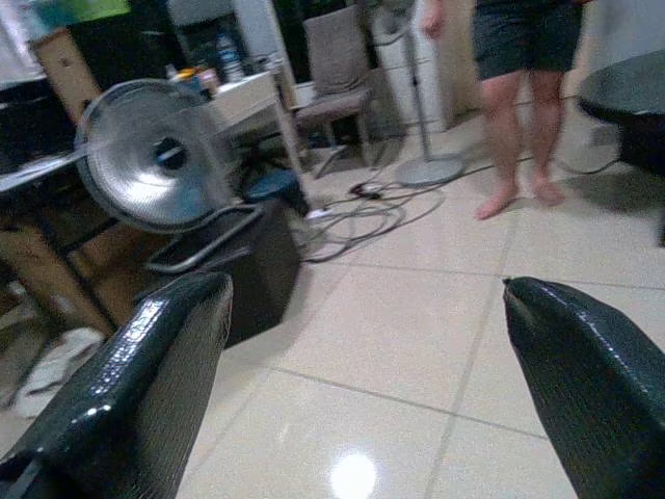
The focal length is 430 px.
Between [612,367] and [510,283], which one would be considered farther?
[510,283]

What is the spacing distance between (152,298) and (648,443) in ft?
0.28

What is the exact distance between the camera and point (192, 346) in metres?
0.08

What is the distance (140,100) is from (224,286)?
4.063 feet

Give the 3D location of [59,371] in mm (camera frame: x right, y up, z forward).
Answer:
(-864, -378, 1329)

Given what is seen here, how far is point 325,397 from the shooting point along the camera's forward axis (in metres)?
1.07

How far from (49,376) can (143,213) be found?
0.66 meters

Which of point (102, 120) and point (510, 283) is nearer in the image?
point (510, 283)

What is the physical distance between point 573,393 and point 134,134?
4.146 ft

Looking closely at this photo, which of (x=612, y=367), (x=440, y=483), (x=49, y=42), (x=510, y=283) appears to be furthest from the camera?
(x=49, y=42)

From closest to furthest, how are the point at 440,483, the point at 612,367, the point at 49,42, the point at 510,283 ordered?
the point at 612,367
the point at 510,283
the point at 440,483
the point at 49,42

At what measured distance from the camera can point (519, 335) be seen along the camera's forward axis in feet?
0.32

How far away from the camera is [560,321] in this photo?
8.0 centimetres

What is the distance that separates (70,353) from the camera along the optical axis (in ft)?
4.47

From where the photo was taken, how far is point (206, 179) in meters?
1.25

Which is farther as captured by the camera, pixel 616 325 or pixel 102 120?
pixel 102 120

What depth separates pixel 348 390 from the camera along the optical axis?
1075 millimetres

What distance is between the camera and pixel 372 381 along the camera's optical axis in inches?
42.61

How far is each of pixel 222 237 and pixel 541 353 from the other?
123.3 centimetres

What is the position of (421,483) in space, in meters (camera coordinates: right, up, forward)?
(0.172, -0.472, 0.861)

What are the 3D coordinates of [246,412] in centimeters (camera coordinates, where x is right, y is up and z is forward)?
(-23.0, -41.6, 109.6)

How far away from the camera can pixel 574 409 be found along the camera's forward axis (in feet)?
0.25

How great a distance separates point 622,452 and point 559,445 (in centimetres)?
2.0
